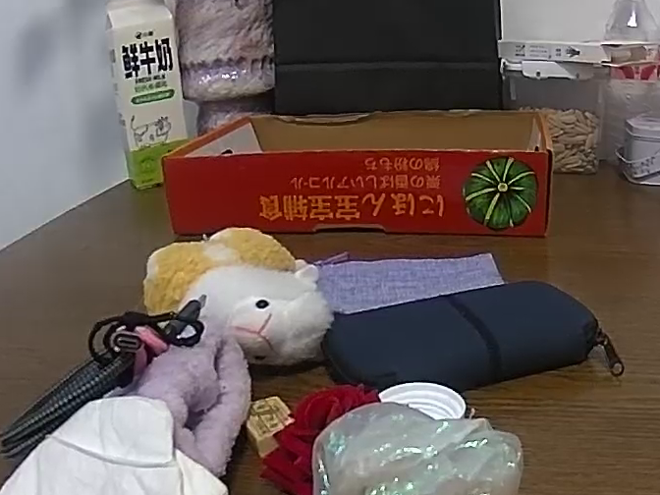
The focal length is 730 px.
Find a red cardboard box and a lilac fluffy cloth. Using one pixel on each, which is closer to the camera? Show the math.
Red cardboard box: at (387, 170), depth ≈ 55.7 cm
Lilac fluffy cloth: at (202, 383), depth ≈ 29.3 cm
Depths: 29.3 < 55.7
Closer to the camera: lilac fluffy cloth
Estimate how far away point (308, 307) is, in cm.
36.4
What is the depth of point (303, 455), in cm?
27.0
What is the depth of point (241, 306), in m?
0.358
